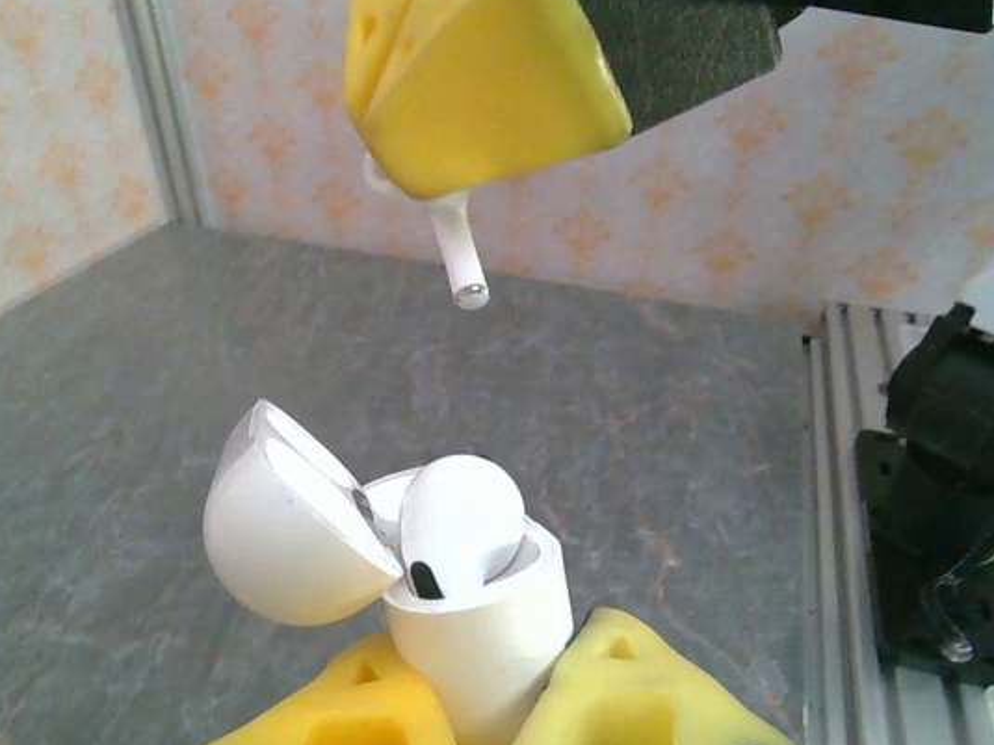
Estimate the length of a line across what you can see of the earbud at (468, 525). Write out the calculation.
Real size ~ 1.4 cm
Opposite edges: (400, 530), (524, 521)
Apparent size = sqrt((524 - 400)**2 + (530 - 521)**2) = 124 px
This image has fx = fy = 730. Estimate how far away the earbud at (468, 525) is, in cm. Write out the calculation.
Depth = focal length * real size / apparent size = 730 * 1.4 / 124 = 8.2 cm
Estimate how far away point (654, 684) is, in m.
0.072
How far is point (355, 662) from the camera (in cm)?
8.0
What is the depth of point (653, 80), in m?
0.111
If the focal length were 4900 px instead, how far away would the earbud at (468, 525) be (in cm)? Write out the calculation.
Depth = focal length * real size / apparent size = 4900 * 1.4 / 124 = 55.3 cm
